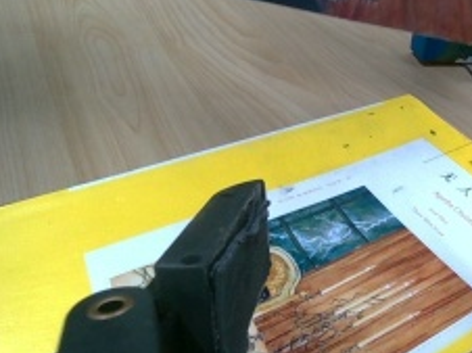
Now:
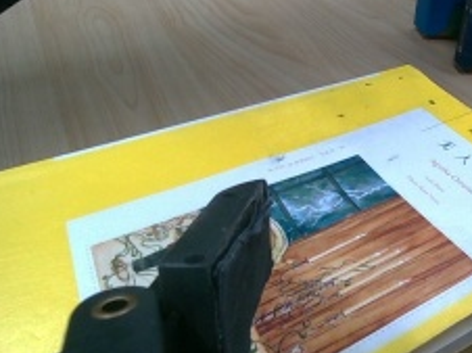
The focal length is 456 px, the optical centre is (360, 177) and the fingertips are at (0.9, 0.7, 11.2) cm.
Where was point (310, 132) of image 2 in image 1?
[317, 163]
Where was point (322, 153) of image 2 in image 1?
[329, 184]
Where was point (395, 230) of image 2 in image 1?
[403, 262]
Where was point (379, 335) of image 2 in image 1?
out of view
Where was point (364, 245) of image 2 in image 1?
[374, 277]
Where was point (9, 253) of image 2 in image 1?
[30, 286]
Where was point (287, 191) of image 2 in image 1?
[297, 222]
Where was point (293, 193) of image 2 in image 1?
[303, 224]
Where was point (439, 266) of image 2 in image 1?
[446, 299]
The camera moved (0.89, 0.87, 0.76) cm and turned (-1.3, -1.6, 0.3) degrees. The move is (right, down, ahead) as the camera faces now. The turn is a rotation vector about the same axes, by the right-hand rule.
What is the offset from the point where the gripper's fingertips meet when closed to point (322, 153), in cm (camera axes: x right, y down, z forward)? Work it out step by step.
Match in image 1: (329, 184)
Lens distortion: small
Without the rotation = (329, 184) rotated by (1.3, 1.6, -0.3) degrees = (342, 174)
Parallax in y = 174 - 153 = 21 px
Pixels from centre = 174 - 177 = -3 px
Depth = (focal length · move down - pixels from centre · move ahead) / parallax = (456 · 0.87 - (-3) · 0.76) / 21 = (396.72 - (-2.28)) / 21 = 399 / 21 = 19.0 cm
Right of the camera = (x - centre x) · depth / focal length = (322 - 360) · 19.0 / 456 = -1.6 cm
Down from the camera = (y - centre y) · depth / focal length = (153 - 177) · 19.0 / 456 = -1.0 cm
From the fingertips = (right, down, depth) - fingertips = (-1.6, -1.0, 19.0) - (0.9, 0.7, 11.2) = (-2.5, -1.7, 7.8) cm
Between the fingers? no
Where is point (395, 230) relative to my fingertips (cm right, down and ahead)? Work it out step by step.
Match in image 1: (403, 262)
Lens distortion: small
Without the rotation = (403, 262) rotated by (1.3, 1.6, -0.3) degrees = (416, 251)
Parallax in x = 416 - 395 = 21 px
Pixels from centre = 416 - 360 = 56 px
Depth = (focal length · move right - pixels from centre · move ahead) / parallax = (456 · 0.89 - 56 · 0.76) / 21 = (405.84 - 42.56) / 21 = 363.28 / 21 = 17.3 cm
Right of the camera = (x - centre x) · depth / focal length = (395 - 360) · 17.3 / 456 = 1.3 cm
Down from the camera = (y - centre y) · depth / focal length = (230 - 177) · 17.3 / 456 = 2.0 cm
From the fingertips = (right, down, depth) - fingertips = (1.3, 2.0, 17.3) - (0.9, 0.7, 11.2) = (0.4, 1.3, 6.1) cm
Between the fingers? no
